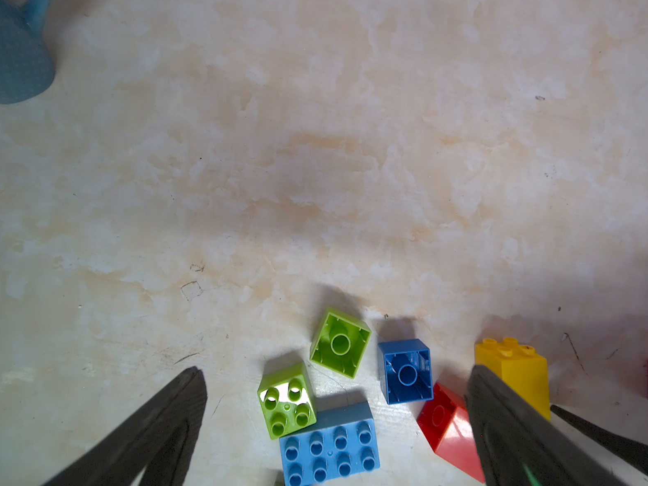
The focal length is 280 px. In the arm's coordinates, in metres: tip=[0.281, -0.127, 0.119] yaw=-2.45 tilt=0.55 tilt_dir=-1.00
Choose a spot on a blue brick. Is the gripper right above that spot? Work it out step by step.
Blue brick: at (332, 450)
Spot straight below the gripper: (320, 318)
Offset right in the picture ≈ 0.008 m
Offset up in the picture ≈ -0.079 m
Picture right, in the arm's axes = (cos(yaw), sin(yaw)) = (cos(-2.45), sin(-2.45)) = (-0.770, -0.638)
Picture up, in the arm's axes = (-sin(yaw), cos(yaw)) = (0.638, -0.770)
Move = offset right * picture right + offset up * picture up = 0.008 * (-0.770, -0.638) + (-0.079) * (0.638, -0.770) = (-0.057, 0.056) m
New position = tip + move = (0.281, -0.127) + (-0.057, 0.056) = (0.224, -0.071) m
Length of the move = sqrt((-0.057)^2 + 0.056^2) = 0.080 m
Lined up (within 0.02 m)? 0.080 >= 0.02, so no
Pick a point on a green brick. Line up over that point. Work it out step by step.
Green brick: at (338, 347)
Spot straight below the gripper: (320, 318)
Offset right in the picture ≈ 0.011 m
Offset up in the picture ≈ -0.016 m
Picture right, in the arm's axes = (cos(yaw), sin(yaw)) = (cos(-2.45), sin(-2.45)) = (-0.770, -0.638)
Picture up, in the arm's axes = (-sin(yaw), cos(yaw)) = (0.638, -0.770)
Move = offset right * picture right + offset up * picture up = 0.011 * (-0.770, -0.638) + (-0.016) * (0.638, -0.770) = (-0.019, 0.005) m
New position = tip + move = (0.281, -0.127) + (-0.019, 0.005) = (0.262, -0.122) m
Length of the move = sqrt((-0.019)^2 + 0.005^2) = 0.01965 m
Lined up before moving (within 0.02 m)? 0.01965 < 0.02, so yes
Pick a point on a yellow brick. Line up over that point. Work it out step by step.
Yellow brick: at (514, 361)
Spot straight below the gripper: (320, 318)
Offset right in the picture ≈ 0.126 m
Offset up in the picture ≈ -0.024 m
Picture right, in the arm's axes = (cos(yaw), sin(yaw)) = (cos(-2.45), sin(-2.45)) = (-0.770, -0.638)
Picture up, in the arm's axes = (-sin(yaw), cos(yaw)) = (0.638, -0.770)
Move = offset right * picture right + offset up * picture up = 0.126 * (-0.770, -0.638) + (-0.024) * (0.638, -0.770) = (-0.112, -0.062) m
New position = tip + move = (0.281, -0.127) + (-0.112, -0.062) = (0.169, -0.189) m
Length of the move = sqrt((-0.112)^2 + (-0.062)^2) = 0.128 m
Lined up before moving (within 0.02 m)? 0.128 >= 0.02, so no
